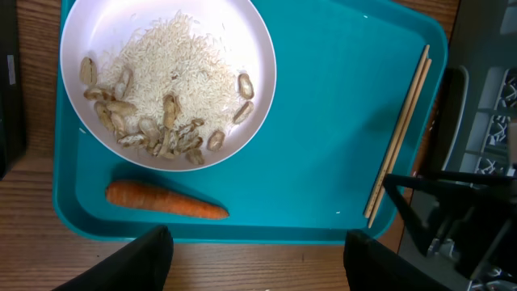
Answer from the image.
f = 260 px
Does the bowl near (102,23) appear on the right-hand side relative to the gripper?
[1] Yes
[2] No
[2]
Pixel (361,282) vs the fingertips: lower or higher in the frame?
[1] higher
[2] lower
[2]
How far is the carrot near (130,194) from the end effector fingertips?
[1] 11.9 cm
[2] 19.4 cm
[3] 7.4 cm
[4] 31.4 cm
[2]
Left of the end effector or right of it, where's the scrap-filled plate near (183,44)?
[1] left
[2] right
[1]
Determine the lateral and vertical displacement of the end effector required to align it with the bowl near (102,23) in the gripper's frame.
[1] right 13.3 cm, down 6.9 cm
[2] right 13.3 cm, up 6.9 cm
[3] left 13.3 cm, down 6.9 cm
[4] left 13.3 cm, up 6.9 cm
[4]
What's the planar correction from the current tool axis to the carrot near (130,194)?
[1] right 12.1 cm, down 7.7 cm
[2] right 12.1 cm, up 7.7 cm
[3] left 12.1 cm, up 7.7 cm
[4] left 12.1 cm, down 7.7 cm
[4]
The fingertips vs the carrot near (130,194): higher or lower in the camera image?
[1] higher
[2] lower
[2]
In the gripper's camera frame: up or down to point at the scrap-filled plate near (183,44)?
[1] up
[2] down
[1]
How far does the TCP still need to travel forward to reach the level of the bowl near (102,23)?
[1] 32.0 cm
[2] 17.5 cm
[2]
